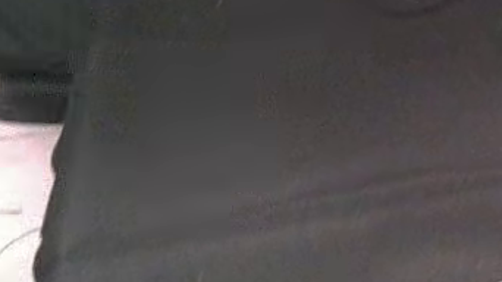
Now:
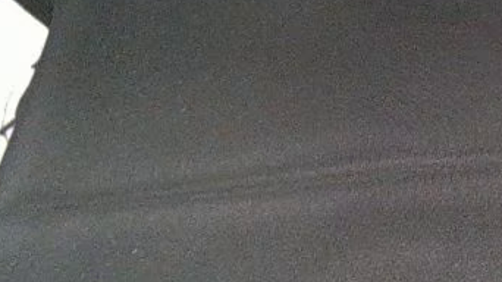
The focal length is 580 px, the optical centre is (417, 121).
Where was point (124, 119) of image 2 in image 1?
[166, 162]
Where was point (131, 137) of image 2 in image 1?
[176, 177]
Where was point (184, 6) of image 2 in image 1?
[204, 55]
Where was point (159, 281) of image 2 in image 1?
out of view
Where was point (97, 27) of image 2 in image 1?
[126, 79]
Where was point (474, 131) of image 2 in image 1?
[479, 150]
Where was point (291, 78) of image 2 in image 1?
[313, 115]
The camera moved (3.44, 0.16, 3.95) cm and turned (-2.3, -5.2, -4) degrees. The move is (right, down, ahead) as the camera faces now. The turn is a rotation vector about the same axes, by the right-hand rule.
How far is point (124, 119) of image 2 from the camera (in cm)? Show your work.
In image 1: (166, 162)
Lens distortion: small
Without the rotation = (166, 162) rotated by (2.3, 5.2, 4) degrees = (225, 122)
Parallax in x = 225 - 124 = 101 px
Pixels from centre = 225 - 417 = -192 px
Depth = (focal length * move right - pixels from centre * move ahead) / parallax = (580 * 3.44 - (-192) * 3.95) / 101 = (1995.2 - (-758.4)) / 101 = 2753.6 / 101 = 27.3 cm
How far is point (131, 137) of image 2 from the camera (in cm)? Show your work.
In image 1: (176, 177)
Lens distortion: small
Without the rotation = (176, 177) rotated by (2.3, 5.2, 4) degrees = (234, 138)
Parallax in x = 234 - 131 = 103 px
Pixels from centre = 234 - 417 = -183 px
Depth = (focal length * move right - pixels from centre * move ahead) / parallax = (580 * 3.44 - (-183) * 3.95) / 103 = (1995.2 - (-722.85)) / 103 = 2718.05 / 103 = 26.4 cm
